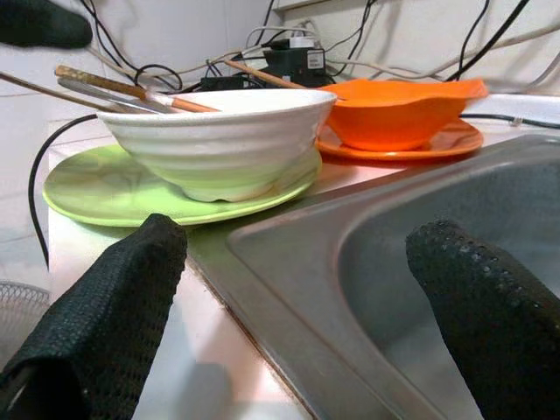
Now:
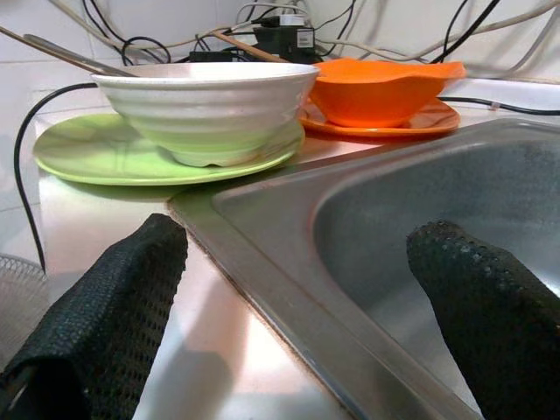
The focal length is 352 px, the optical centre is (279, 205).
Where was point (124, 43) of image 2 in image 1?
[137, 71]
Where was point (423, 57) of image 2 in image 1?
[437, 74]
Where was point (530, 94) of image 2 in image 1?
[555, 109]
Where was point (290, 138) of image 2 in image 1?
[307, 167]
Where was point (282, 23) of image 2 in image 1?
[291, 45]
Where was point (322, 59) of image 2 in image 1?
[333, 80]
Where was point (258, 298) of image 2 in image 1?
[282, 364]
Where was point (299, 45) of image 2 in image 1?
[310, 66]
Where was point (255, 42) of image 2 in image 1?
[266, 65]
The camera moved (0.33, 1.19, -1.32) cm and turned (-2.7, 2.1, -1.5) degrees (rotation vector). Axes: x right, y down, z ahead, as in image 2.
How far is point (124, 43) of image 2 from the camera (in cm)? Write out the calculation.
Same point in image 1: (137, 71)
Lens distortion: small
Corrected for the turn = (137, 71) rotated by (2.7, -2.1, 1.5) degrees = (123, 45)
Shift in y = 45 - 43 = 2 px, too small to triangulate
Depth: about 73.2 cm
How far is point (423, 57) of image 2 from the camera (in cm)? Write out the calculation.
Same point in image 1: (437, 74)
Lens distortion: small
Corrected for the turn = (437, 74) rotated by (2.7, -2.1, 1.5) degrees = (428, 61)
Shift in x = 428 - 423 = 5 px, too small to triangulate
Depth: about 55.8 cm
